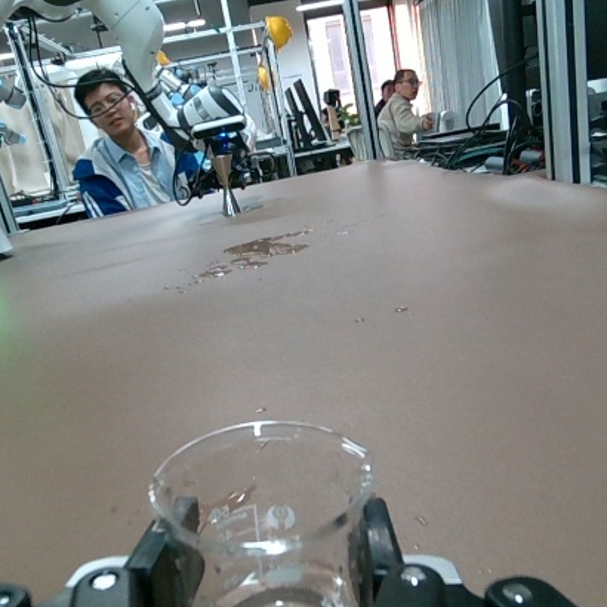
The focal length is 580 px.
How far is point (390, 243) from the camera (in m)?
0.636
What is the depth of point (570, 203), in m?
0.649
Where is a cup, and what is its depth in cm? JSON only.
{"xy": [273, 563], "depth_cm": 12.4}
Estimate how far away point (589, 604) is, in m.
0.155
